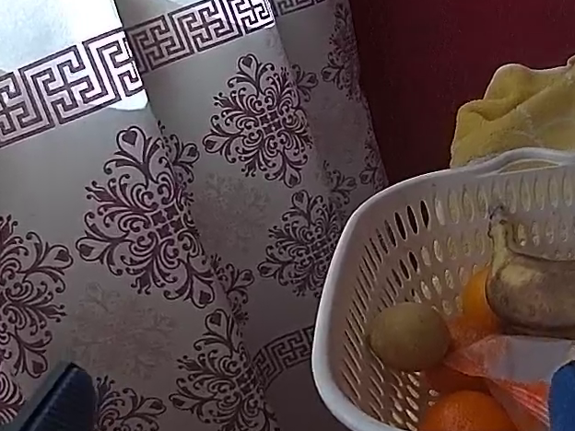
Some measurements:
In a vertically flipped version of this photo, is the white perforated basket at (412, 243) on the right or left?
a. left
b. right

b

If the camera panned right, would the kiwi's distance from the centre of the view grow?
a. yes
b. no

b

